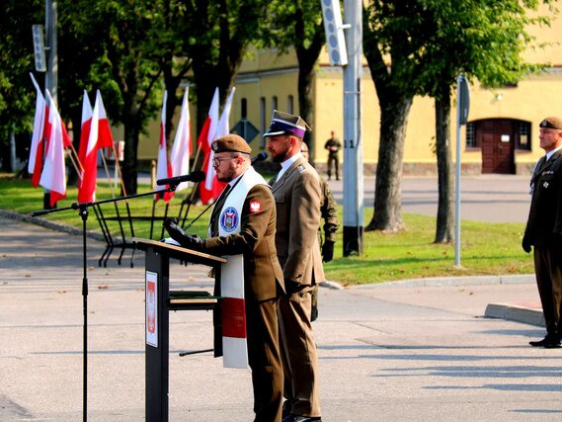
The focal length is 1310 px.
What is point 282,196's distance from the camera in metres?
8.31

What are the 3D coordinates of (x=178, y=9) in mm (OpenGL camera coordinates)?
(-2586, 5073, -32854)

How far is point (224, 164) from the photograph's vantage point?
24.0 ft

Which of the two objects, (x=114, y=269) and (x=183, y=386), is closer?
(x=183, y=386)

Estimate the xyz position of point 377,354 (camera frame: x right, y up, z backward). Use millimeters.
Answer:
(833, -1233, -11250)

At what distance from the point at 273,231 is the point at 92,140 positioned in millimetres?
14125

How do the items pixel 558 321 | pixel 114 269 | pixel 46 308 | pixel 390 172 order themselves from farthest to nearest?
pixel 390 172
pixel 114 269
pixel 46 308
pixel 558 321

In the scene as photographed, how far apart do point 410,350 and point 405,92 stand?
10422 millimetres

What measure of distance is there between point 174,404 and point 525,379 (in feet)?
9.06

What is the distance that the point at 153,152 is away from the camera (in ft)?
235

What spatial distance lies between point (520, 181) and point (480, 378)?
3992 cm

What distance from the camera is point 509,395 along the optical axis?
9225 mm

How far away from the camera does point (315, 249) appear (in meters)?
8.40

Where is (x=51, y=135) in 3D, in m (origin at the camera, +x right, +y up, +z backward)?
(-3.98, 1.30, -22.64)

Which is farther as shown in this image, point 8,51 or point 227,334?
point 8,51

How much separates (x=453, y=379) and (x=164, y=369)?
360cm

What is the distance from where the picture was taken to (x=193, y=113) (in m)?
67.2

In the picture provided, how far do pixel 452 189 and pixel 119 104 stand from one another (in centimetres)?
2853

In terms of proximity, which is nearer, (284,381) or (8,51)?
(284,381)

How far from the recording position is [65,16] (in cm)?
3439

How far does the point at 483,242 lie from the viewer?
72.9 feet

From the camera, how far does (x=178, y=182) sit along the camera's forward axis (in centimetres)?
719

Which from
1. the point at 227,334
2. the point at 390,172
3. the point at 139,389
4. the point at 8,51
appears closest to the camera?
the point at 227,334
